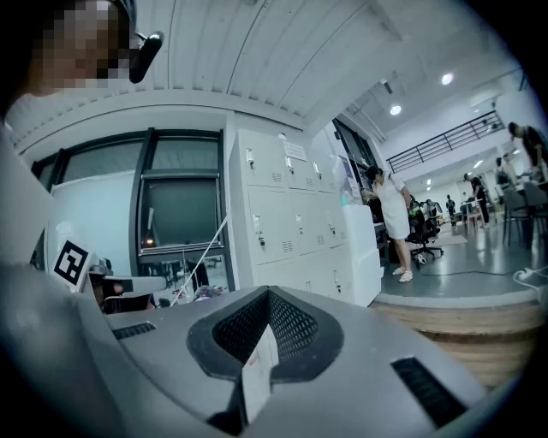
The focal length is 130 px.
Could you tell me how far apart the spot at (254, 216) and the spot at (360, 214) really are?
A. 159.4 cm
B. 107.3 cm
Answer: B
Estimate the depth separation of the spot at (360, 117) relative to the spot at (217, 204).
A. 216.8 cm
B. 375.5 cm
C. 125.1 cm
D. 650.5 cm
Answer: A
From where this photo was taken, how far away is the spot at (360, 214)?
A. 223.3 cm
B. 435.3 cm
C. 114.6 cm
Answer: C
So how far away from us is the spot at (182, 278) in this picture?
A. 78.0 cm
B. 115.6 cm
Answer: B
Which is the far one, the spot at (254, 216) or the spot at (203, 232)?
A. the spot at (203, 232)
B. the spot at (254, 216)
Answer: A
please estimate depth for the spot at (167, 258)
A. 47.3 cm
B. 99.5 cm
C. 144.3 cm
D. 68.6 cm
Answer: B
